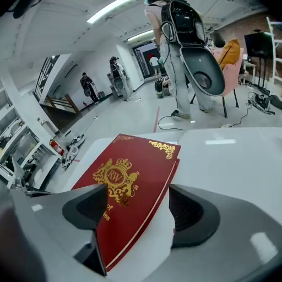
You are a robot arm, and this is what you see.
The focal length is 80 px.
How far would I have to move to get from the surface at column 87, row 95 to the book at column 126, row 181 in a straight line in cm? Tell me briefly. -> Approximately 445.9 cm.
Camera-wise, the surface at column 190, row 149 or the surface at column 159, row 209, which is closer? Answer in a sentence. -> The surface at column 159, row 209 is closer.
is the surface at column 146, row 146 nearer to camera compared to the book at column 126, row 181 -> no
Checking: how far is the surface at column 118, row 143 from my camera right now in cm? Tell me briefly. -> Roughly 20.4 cm.
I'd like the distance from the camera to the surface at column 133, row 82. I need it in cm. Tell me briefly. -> Roughly 351.1 cm.
